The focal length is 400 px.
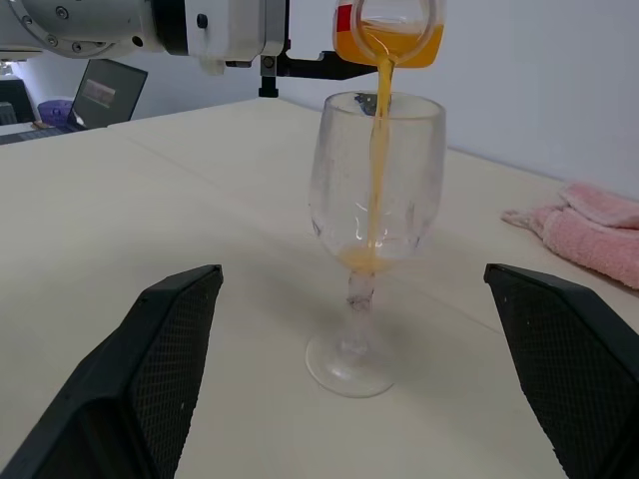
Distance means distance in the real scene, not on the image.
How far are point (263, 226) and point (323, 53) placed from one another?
0.223 meters

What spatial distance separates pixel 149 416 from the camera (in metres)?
0.062

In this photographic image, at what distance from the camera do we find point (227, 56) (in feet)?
0.611

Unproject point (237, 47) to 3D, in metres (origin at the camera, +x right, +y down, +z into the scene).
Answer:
(-0.036, -0.091, 0.183)

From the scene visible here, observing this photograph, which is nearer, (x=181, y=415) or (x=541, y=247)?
(x=181, y=415)

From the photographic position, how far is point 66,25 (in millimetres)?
215

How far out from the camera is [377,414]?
23.9 cm

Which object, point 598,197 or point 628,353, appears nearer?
point 628,353

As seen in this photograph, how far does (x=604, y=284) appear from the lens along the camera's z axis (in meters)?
0.354

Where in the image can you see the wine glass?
[374, 214]

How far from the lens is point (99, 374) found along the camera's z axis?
0.058 metres

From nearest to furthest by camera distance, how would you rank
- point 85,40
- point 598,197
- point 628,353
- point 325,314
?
point 628,353 → point 85,40 → point 325,314 → point 598,197

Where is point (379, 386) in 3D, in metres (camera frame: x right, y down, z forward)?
(0.043, 0.095, 0.255)

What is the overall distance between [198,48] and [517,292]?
18.0 centimetres

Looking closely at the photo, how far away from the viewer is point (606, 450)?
0.062 m

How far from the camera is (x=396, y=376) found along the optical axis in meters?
0.262

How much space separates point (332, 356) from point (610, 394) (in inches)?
8.68

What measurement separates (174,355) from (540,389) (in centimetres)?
7.2
